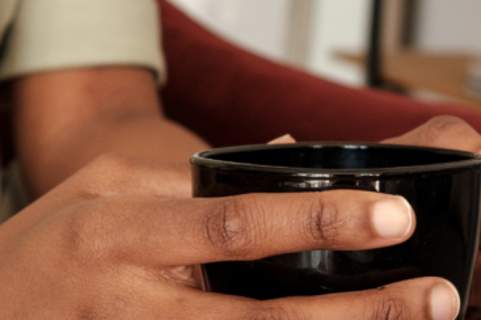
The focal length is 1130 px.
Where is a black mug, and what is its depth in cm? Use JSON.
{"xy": [359, 269], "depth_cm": 35.8}
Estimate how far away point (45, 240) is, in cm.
40.0
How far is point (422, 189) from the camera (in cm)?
34.9
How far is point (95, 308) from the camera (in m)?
0.39
